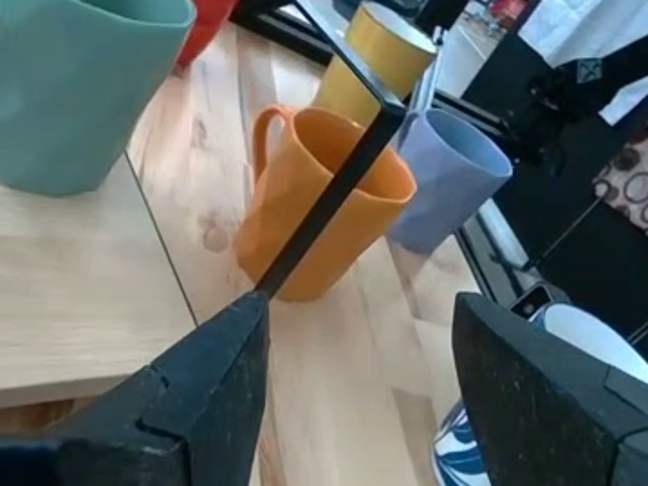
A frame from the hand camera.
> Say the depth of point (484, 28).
356.8 cm
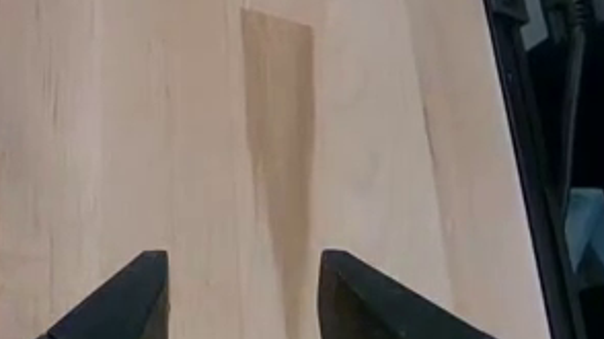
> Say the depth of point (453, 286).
25.0 cm
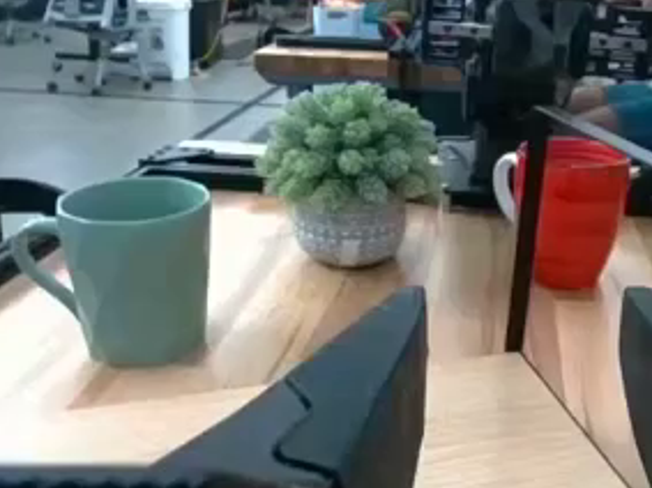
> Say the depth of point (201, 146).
92.3 cm
